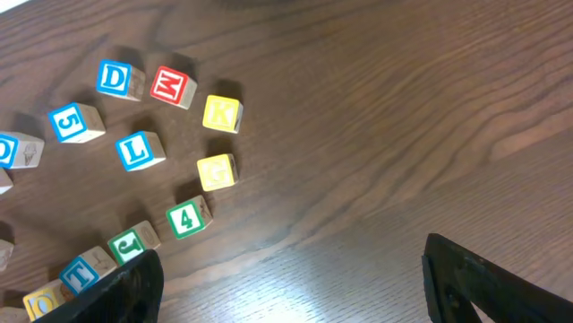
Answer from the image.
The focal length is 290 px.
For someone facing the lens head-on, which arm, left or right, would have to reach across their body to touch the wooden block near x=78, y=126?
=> Left
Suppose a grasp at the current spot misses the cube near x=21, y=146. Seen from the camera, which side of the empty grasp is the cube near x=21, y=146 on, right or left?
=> Left
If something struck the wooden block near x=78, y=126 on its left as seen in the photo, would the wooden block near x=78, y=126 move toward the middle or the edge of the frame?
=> The middle
